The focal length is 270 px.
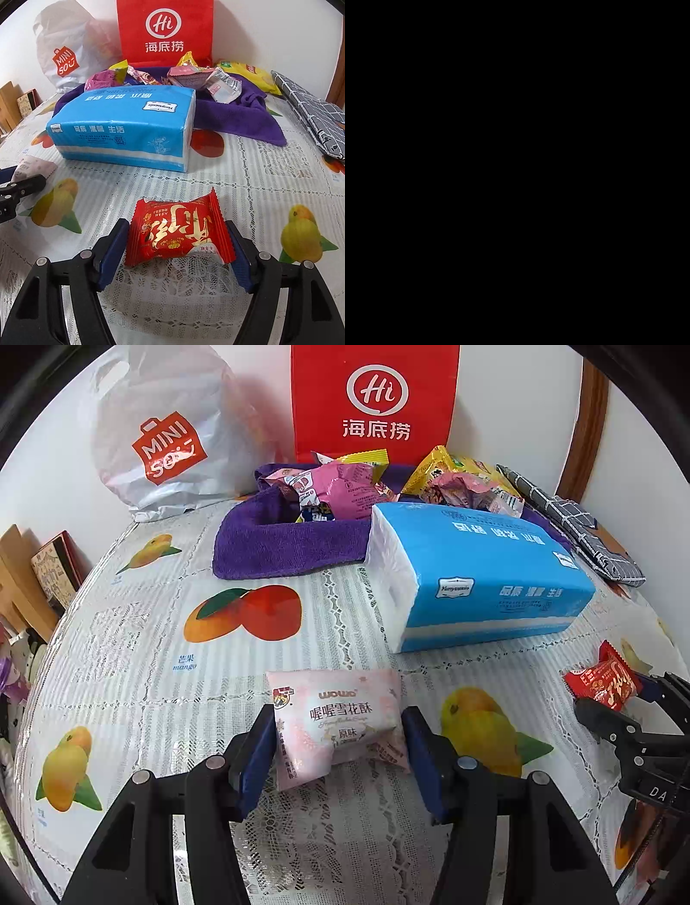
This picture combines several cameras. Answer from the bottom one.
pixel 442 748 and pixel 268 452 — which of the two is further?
pixel 268 452

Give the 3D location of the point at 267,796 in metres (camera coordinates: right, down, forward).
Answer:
(-0.031, 0.065, 0.096)

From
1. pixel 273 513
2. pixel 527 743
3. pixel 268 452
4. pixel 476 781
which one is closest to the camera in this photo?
pixel 476 781

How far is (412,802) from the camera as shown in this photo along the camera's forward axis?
0.310 ft

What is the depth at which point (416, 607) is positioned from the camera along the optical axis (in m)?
0.116

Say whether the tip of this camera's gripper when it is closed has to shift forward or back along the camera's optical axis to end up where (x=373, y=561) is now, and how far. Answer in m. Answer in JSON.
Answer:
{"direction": "forward", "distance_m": 0.043}

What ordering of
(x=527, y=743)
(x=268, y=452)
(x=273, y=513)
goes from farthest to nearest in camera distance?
(x=268, y=452)
(x=273, y=513)
(x=527, y=743)

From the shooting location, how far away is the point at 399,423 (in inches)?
10.44

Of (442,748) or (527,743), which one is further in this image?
(527,743)

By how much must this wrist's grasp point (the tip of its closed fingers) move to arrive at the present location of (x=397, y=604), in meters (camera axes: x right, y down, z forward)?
(0.030, -0.055, 0.002)

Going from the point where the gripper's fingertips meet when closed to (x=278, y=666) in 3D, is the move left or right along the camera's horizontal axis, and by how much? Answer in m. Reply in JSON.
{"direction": "left", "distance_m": 0.033}

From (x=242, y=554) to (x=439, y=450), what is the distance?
0.273 metres

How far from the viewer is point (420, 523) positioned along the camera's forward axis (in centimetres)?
12.9

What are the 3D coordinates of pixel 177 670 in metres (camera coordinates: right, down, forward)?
(-0.098, 0.015, 0.138)

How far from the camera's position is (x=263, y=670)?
14.1 cm

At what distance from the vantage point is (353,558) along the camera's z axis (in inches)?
7.61

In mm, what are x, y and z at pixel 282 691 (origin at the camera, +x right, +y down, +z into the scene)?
(-23, 19, 105)

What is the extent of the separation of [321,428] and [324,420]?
0.043 ft

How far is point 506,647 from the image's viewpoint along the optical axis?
15.2 centimetres

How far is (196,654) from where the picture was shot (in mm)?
145

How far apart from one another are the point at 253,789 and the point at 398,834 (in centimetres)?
6.1

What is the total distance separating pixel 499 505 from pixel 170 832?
0.386 m

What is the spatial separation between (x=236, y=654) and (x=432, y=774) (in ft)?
0.399

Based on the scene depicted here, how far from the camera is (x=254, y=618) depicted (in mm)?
164

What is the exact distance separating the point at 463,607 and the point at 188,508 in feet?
1.228

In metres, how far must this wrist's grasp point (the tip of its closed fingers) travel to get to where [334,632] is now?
0.051
